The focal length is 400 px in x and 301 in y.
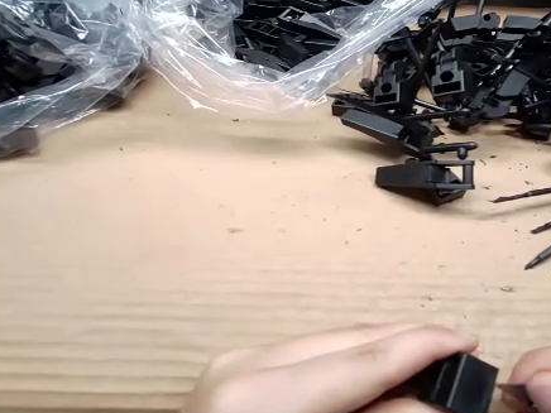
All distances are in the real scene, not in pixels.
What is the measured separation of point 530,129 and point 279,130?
16.6 cm

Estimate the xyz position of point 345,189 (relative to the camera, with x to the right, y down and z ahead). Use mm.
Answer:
(39, -12, 229)

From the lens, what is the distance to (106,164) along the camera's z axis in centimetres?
26.3

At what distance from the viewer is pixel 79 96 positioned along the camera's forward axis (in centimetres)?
23.5

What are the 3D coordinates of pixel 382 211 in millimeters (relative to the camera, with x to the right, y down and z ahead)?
(57, 4, 217)

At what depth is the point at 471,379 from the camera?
12.9 centimetres

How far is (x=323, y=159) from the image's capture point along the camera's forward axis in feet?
0.800

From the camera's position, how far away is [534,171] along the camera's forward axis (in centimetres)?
21.9

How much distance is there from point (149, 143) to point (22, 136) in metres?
0.066

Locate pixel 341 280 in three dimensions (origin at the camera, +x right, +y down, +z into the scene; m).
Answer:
(0.031, 0.044, 0.199)

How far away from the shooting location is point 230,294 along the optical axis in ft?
0.668

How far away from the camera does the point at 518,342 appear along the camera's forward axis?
173 millimetres

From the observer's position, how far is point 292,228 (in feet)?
0.720

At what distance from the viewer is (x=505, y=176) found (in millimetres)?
219
